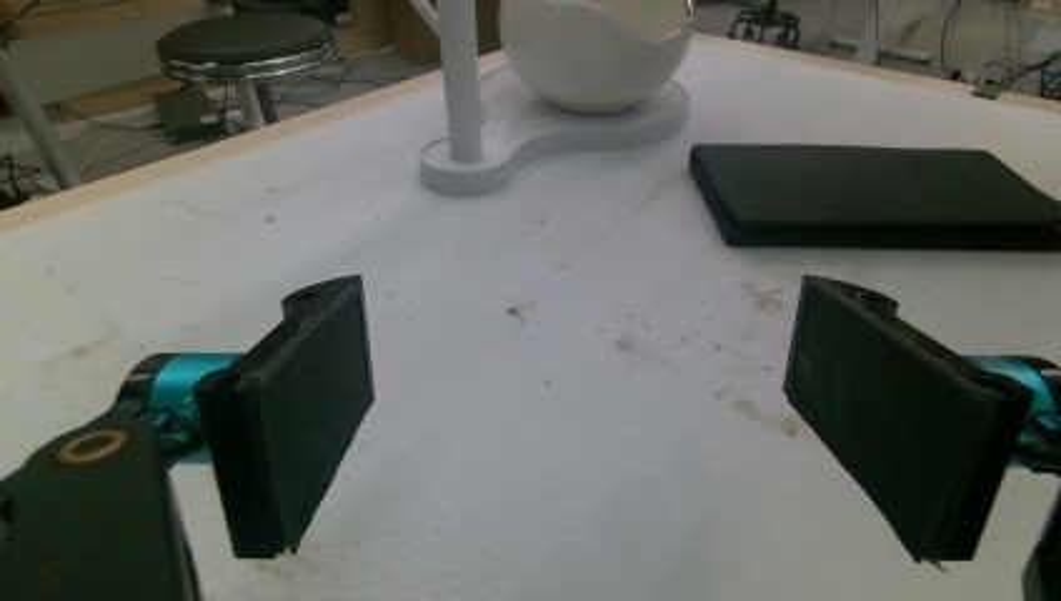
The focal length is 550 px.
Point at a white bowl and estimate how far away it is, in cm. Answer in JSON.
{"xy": [594, 51], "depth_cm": 34.0}
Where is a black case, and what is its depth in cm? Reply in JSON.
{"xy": [849, 196], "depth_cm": 29.7}
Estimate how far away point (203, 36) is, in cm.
101.1
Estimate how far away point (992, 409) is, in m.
0.060
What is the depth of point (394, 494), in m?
0.174
